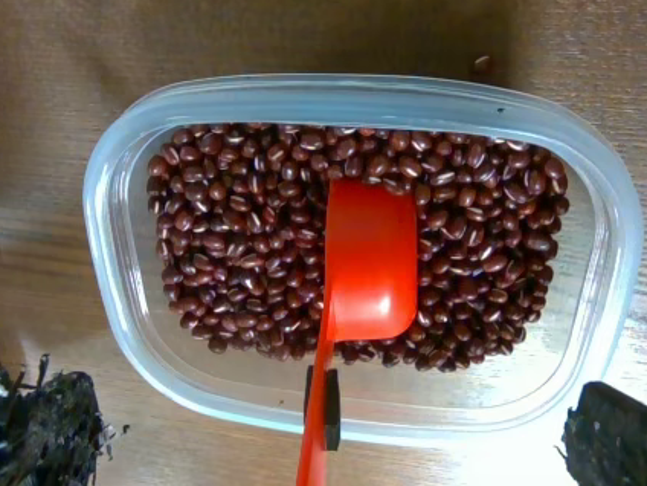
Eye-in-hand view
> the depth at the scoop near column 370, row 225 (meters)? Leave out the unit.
0.154
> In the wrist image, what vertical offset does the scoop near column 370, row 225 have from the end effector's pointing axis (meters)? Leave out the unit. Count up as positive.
0.006
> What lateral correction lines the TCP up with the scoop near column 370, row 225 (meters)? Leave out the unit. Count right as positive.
0.009
